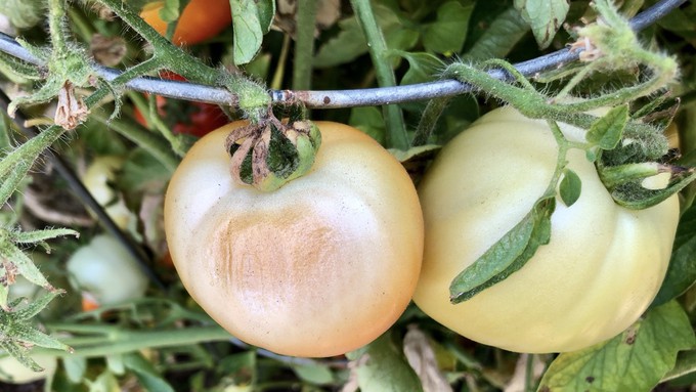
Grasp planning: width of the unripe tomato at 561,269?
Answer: 7.4 centimetres
